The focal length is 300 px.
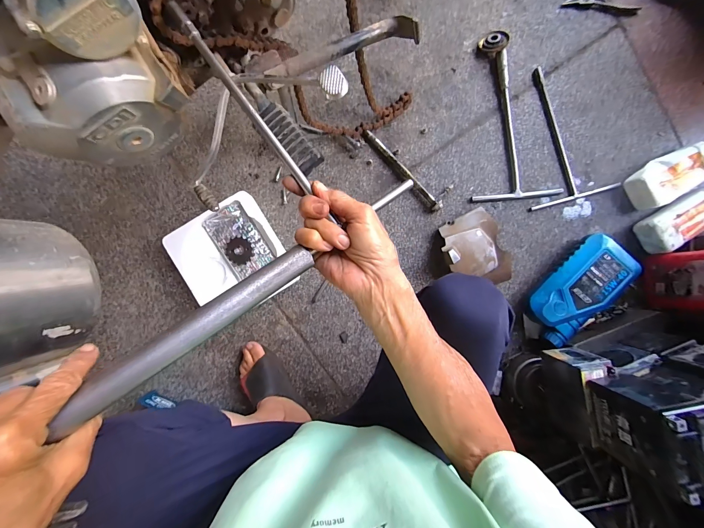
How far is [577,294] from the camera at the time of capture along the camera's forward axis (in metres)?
0.619

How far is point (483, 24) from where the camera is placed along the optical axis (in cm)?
69.2

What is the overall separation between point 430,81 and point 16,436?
80.5 cm

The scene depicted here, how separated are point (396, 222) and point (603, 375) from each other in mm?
454

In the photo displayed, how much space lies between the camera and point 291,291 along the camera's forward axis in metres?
0.679

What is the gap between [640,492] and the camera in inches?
26.31

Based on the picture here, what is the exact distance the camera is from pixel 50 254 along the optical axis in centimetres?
31.9

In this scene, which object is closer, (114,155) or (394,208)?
(114,155)

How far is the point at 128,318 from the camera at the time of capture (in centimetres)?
68.1

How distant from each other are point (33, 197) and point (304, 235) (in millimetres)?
788

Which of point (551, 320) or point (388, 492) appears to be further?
point (551, 320)

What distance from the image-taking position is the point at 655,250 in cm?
64.5

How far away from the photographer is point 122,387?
0.719ft

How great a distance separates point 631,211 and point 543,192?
200mm

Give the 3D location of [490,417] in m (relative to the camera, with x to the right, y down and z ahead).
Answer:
(0.136, 0.150, 0.299)

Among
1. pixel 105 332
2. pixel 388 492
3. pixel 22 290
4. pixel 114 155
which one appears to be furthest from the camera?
pixel 105 332

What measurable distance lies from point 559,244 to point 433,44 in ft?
1.741

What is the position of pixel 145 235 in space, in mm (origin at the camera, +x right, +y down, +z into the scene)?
(-460, -64, 678)

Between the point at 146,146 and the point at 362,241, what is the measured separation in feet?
0.907

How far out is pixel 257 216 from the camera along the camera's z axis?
64.7 cm

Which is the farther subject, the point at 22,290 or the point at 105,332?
the point at 105,332

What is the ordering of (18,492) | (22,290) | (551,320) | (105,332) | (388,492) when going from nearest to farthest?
(18,492), (388,492), (22,290), (551,320), (105,332)

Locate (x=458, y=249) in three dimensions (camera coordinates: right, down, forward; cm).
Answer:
(21.7, -3.0, 61.8)
